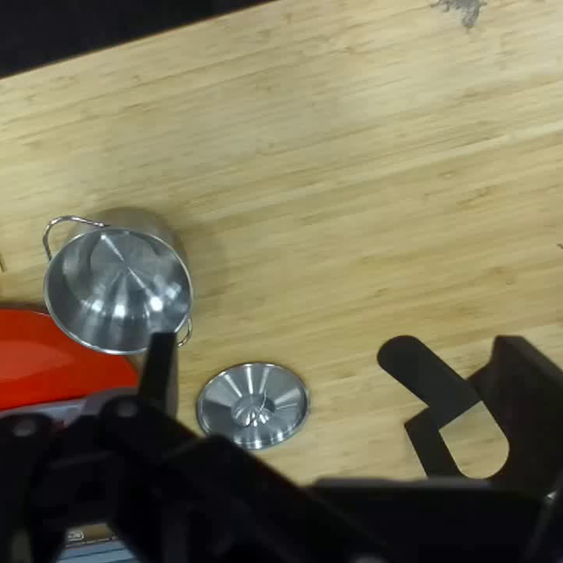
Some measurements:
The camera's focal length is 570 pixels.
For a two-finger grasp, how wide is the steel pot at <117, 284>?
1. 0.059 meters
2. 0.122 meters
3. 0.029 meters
2
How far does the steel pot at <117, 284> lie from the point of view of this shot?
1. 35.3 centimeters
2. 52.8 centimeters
2
